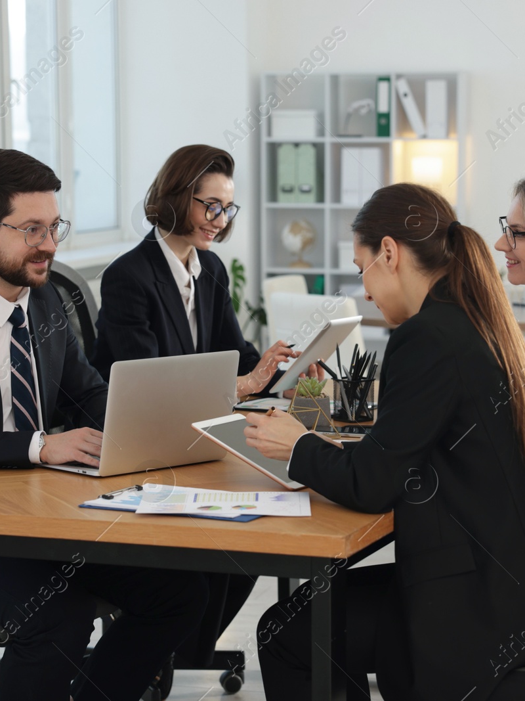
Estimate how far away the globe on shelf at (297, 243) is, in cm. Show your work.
Opposite edges: (298, 219), (298, 267)
Actual size ≈ 31.7 cm
Size in pixels = 267 - 219 = 48 px
Focal length ≈ 1040 px
Distance = focal length × actual size / size in pixels = 1040 × 31.7 / 48 = 686.8 cm
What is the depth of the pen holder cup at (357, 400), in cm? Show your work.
Opposite edges: (332, 400), (377, 400)
Actual size ≈ 10.7 cm
Size in pixels = 377 - 332 = 45 px
Distance = focal length × actual size / size in pixels = 1040 × 10.7 / 45 = 247.3 cm
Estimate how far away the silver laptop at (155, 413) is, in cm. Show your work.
Opposite edges: (49, 467), (222, 449)
Actual size ≈ 33.2 cm
Size in pixels = √((222 - 49)² + (467 - 449)²) = 174 px
Distance = focal length × actual size / size in pixels = 1040 × 33.2 / 174 = 198.4 cm
